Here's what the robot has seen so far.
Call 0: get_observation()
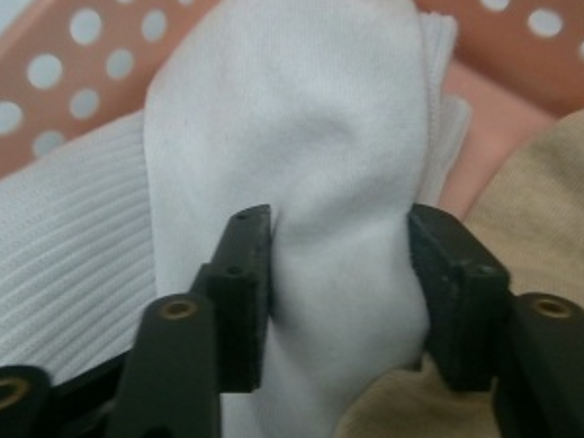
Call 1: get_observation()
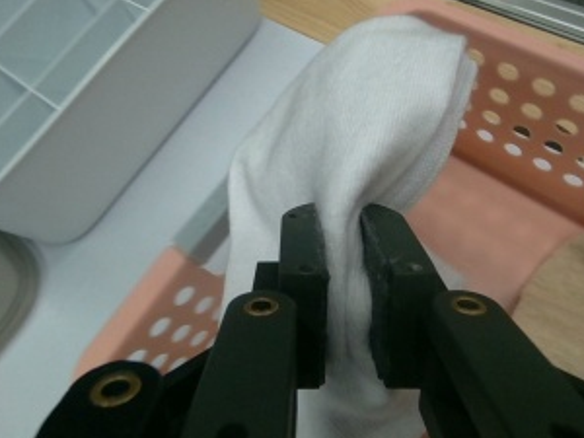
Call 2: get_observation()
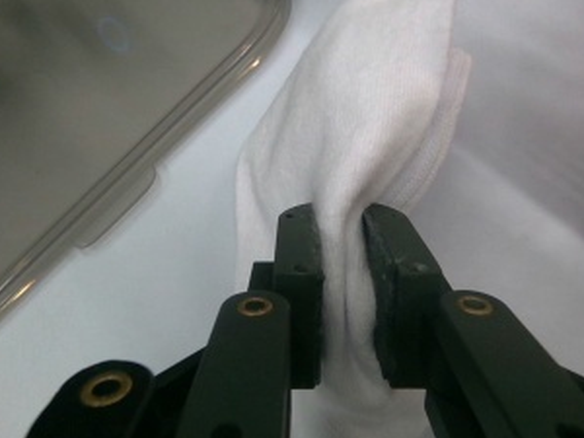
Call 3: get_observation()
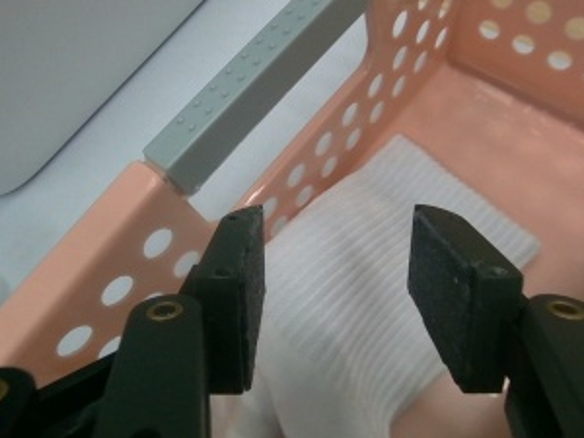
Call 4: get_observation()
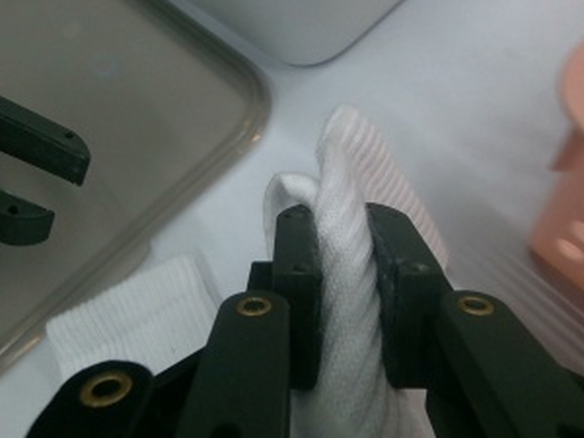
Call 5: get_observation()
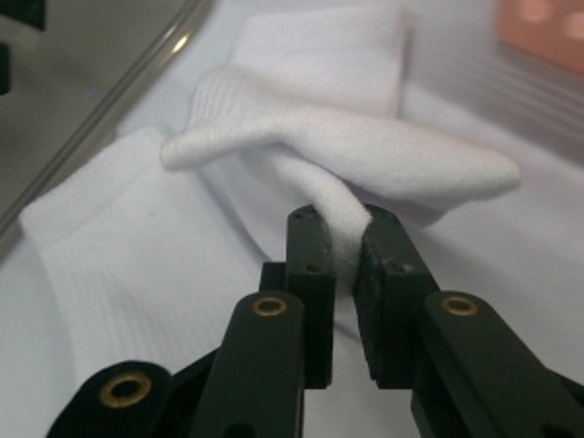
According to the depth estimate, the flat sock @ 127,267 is 164 mm from the camera.
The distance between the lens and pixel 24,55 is 226 mm.
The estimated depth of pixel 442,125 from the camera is 148 mm.
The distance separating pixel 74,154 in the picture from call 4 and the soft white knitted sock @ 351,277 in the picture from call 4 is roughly 129 mm.
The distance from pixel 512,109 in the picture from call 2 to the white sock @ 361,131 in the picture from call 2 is 74 mm.
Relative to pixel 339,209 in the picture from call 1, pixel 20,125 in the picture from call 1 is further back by 163 mm.
